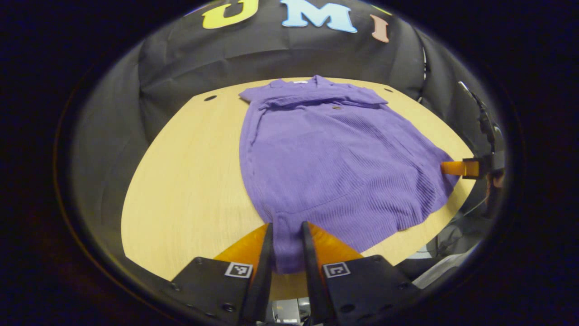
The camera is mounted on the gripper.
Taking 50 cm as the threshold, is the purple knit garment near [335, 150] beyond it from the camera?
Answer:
no
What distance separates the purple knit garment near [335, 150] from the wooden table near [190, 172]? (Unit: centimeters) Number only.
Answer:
26.6
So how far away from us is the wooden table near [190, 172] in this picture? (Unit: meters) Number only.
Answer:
0.224
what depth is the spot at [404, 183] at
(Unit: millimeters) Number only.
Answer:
175
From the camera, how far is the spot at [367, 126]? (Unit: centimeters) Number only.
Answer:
26.1
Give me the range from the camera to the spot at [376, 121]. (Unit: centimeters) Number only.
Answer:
29.3
